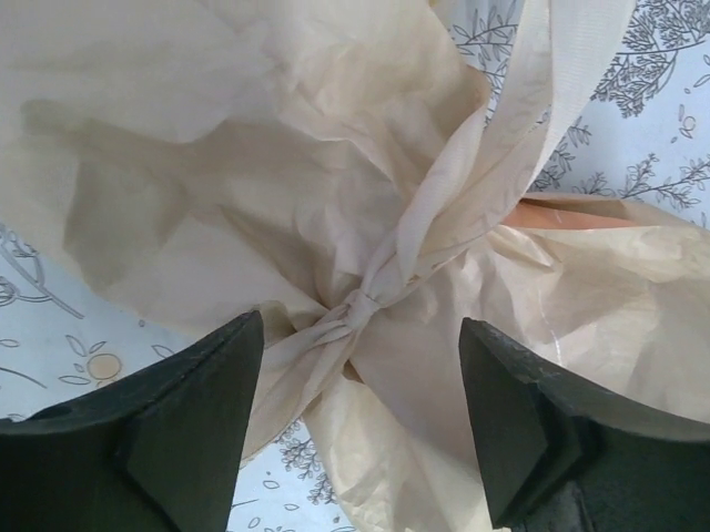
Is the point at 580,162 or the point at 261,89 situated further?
the point at 580,162

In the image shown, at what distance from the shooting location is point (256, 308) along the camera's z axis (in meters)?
0.152

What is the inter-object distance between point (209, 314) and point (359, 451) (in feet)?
0.237

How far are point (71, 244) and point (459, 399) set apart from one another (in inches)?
4.98

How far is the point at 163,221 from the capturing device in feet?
0.489

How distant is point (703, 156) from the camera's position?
0.209 meters

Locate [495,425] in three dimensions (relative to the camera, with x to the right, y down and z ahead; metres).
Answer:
(0.033, 0.037, 0.110)

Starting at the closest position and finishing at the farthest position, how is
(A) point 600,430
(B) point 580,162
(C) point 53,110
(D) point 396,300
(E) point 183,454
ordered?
(A) point 600,430 → (E) point 183,454 → (C) point 53,110 → (D) point 396,300 → (B) point 580,162

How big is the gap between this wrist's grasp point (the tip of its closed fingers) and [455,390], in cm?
3.6

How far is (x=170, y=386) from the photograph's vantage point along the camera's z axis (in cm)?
9.0

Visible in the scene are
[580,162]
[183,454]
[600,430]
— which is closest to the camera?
[600,430]

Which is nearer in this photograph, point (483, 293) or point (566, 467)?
point (566, 467)

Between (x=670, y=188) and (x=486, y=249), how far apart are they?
0.114m

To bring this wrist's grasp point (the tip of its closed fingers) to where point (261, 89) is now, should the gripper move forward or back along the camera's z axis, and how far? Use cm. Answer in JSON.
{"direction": "back", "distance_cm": 2.3}

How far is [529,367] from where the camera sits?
3.89 inches

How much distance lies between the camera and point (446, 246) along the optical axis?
14.7 cm

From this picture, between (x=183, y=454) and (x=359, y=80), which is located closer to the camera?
(x=183, y=454)

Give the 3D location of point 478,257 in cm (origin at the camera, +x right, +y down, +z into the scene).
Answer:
(4.2, -0.3, 16.0)

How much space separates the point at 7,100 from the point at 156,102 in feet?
0.122

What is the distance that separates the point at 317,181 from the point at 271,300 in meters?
0.041

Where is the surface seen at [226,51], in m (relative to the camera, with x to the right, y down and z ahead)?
(-0.032, -0.054, 0.121)

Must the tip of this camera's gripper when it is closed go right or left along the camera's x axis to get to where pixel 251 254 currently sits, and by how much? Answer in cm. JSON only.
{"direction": "left", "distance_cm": 3.5}

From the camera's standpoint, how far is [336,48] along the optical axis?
0.425ft

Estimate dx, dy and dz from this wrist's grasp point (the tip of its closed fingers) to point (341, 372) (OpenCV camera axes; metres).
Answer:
(-0.007, 0.015, 0.008)

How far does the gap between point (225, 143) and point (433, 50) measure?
0.070m

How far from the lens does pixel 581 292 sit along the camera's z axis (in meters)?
0.160

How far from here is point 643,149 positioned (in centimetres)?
20.5
